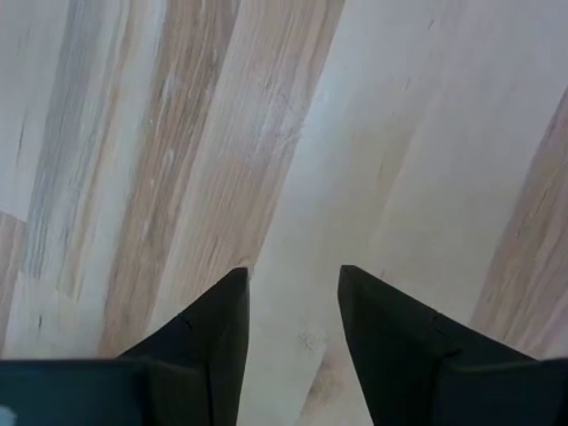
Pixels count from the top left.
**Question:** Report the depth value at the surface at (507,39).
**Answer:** 14.6 cm

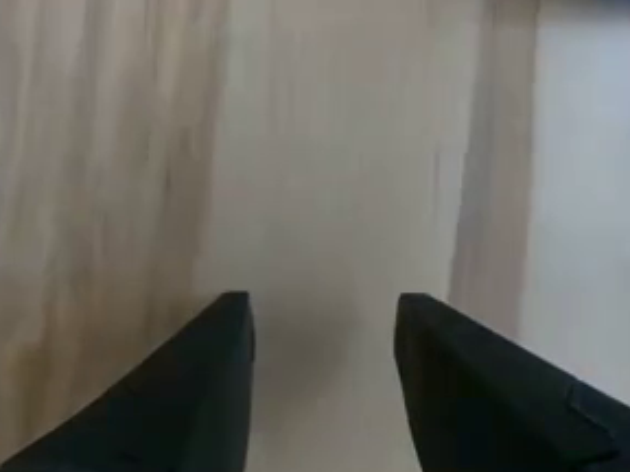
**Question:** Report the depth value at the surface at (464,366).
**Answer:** 8.2 cm

